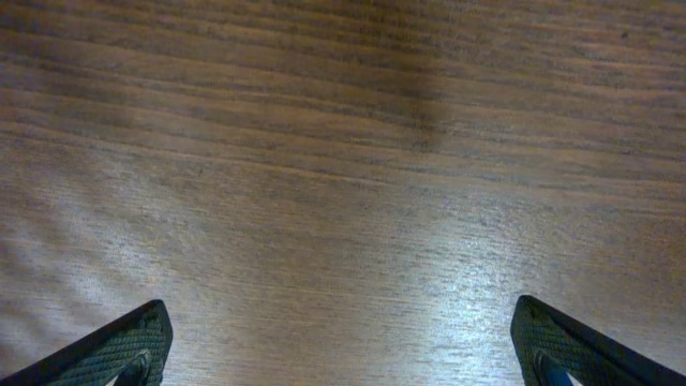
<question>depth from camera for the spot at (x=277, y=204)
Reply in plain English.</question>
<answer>That's 0.129 m.</answer>
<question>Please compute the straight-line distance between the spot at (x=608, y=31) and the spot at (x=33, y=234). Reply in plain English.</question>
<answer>I'd say 0.214 m.</answer>
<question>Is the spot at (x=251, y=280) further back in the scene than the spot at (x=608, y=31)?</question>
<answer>Yep</answer>
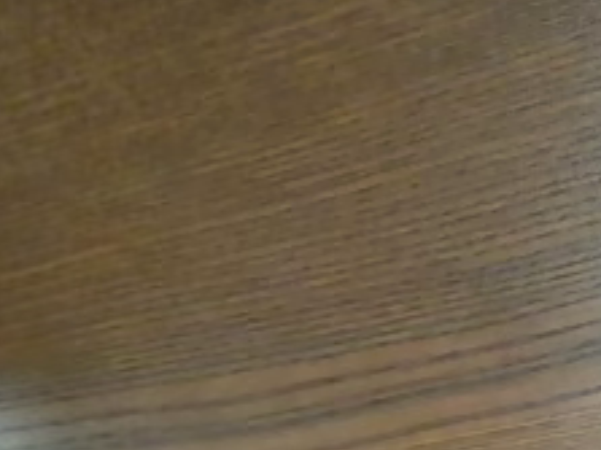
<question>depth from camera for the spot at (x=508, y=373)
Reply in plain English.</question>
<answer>That's 0.202 m.</answer>
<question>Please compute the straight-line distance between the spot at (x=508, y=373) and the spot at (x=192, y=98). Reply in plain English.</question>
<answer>I'd say 0.095 m.</answer>
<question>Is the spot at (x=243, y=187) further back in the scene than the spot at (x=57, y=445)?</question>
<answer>Nope</answer>
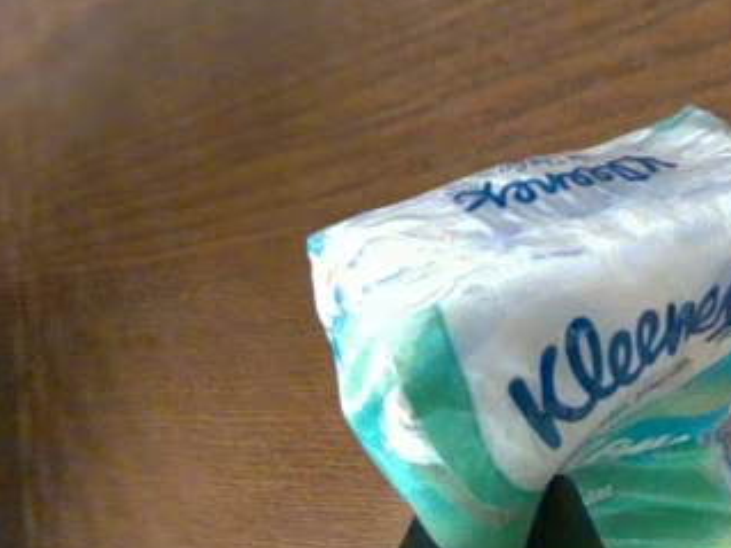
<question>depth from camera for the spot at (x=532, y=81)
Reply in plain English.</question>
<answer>That's 0.156 m.</answer>
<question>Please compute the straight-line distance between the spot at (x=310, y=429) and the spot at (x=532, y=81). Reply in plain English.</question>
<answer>I'd say 0.115 m.</answer>
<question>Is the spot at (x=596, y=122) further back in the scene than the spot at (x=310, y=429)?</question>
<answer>Nope</answer>
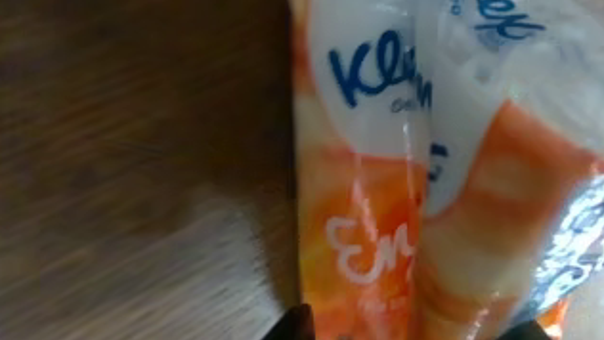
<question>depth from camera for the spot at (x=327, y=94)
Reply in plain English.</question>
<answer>That's 0.081 m.</answer>
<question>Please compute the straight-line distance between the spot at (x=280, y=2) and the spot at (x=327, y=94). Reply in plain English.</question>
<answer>I'd say 0.014 m.</answer>
